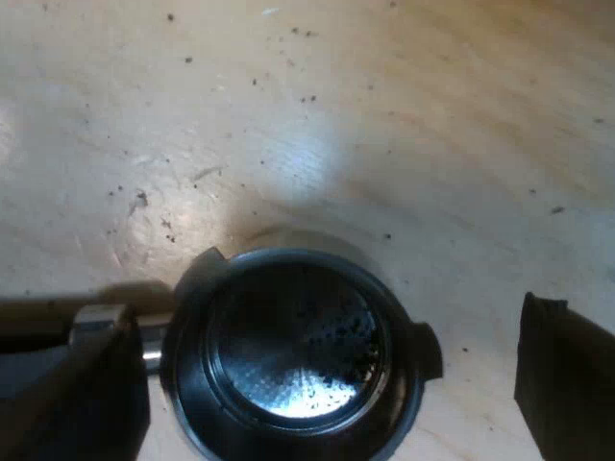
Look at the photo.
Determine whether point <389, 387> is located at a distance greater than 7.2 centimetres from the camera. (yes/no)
Yes.

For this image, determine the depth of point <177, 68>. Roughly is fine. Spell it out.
Sixteen centimetres.

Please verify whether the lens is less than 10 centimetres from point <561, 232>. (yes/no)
No.

